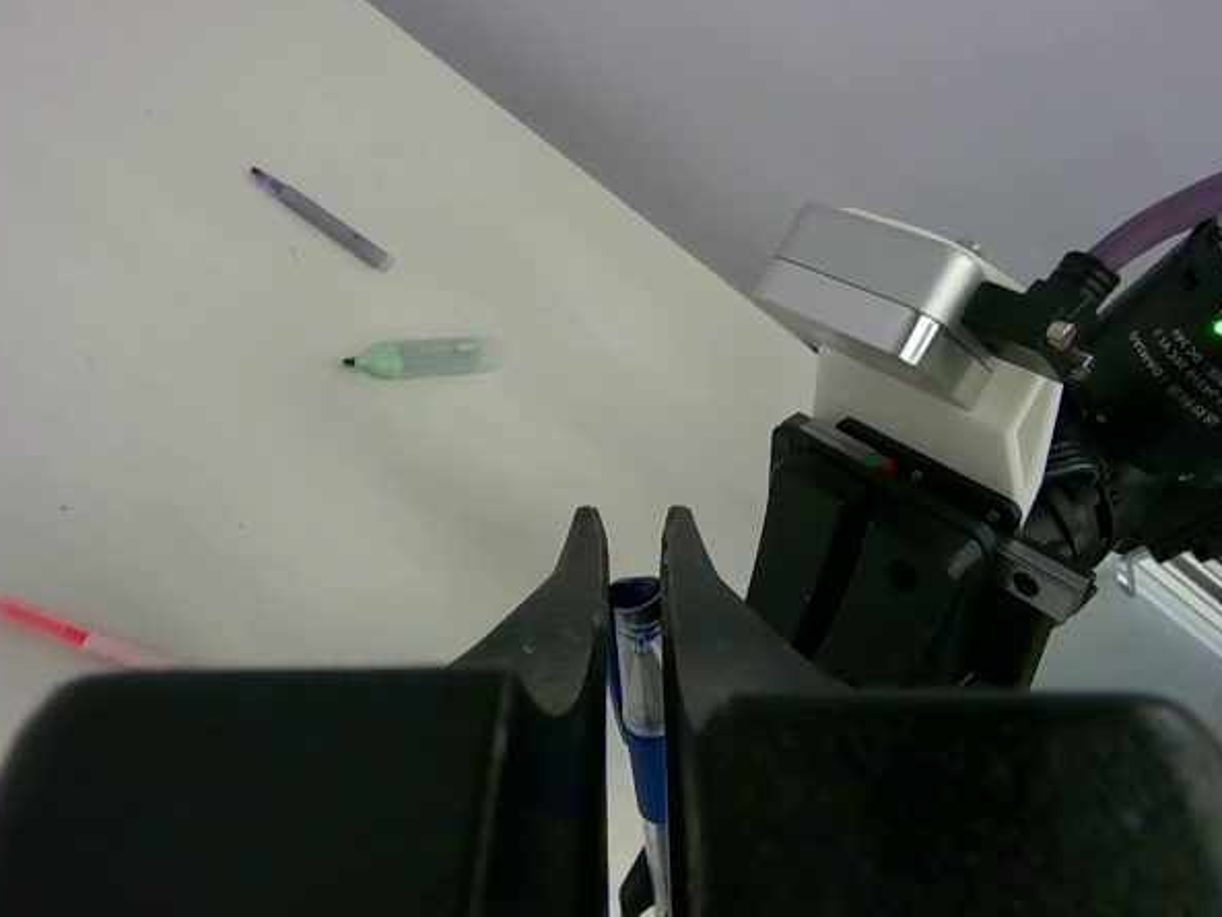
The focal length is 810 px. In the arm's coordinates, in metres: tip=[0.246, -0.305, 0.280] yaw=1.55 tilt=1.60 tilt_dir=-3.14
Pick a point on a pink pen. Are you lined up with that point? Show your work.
Pink pen: pixel (87, 639)
Going straight down, the gripper lands at: (333, 859)
Gap right in the image ~ -0.117 m
Gap up in the image ~ 0.065 m
Image right, in the arm's axes = (cos(yaw), sin(yaw)) = (cos(1.55), sin(1.55)) = (0.021, 1.000)
Image up, in the arm's axes = (-sin(yaw), cos(yaw)) = (-1.000, 0.021)
Move = gap right * image right + gap up * image up = -0.117 * (0.021, 1.000) + 0.065 * (-1.000, 0.021) = (-0.067, -0.116) m
New position = tip + move = (0.246, -0.305) + (-0.067, -0.116) = (0.179, -0.421) m
Length of the move = sqrt((-0.067)**2 + (-0.116)**2) = 0.134 m
Lined up (within 0.02 m)? 0.134 >= 0.02, so no
